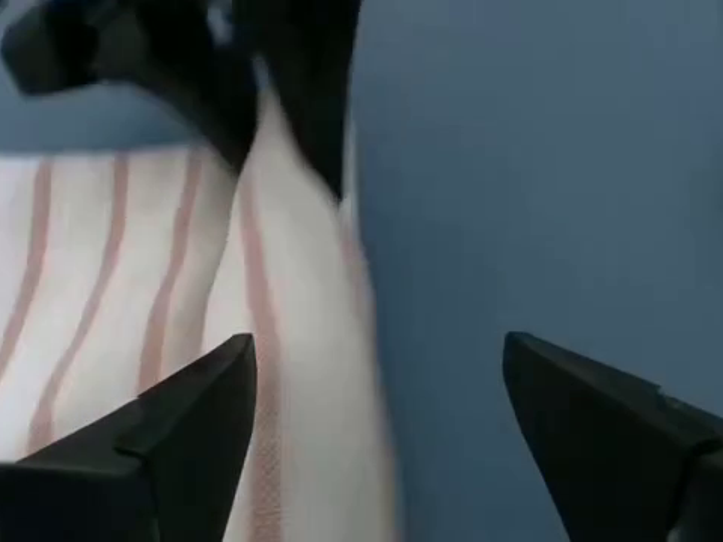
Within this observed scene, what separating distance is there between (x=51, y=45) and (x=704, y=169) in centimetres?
26.3

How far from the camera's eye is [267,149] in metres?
0.182

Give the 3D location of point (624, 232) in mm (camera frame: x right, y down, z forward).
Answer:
(101, -15, 194)

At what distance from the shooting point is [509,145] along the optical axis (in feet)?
0.721

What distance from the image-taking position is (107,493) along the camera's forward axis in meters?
0.049

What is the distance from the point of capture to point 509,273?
186 millimetres

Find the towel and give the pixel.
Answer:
[74,286]

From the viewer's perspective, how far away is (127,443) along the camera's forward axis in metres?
0.059

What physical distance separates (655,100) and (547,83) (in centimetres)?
4.9

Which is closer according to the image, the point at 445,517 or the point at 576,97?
the point at 445,517

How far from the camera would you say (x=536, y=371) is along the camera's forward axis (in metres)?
0.090

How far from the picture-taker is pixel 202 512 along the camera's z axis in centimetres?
7.4

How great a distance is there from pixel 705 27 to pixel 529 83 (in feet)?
0.351

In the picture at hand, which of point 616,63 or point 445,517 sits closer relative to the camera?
point 445,517

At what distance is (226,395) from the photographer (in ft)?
0.273

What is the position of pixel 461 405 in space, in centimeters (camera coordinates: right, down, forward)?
(3.2, 4.4, 16.0)

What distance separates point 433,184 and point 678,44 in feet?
0.528

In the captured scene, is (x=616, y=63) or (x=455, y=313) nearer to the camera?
(x=455, y=313)
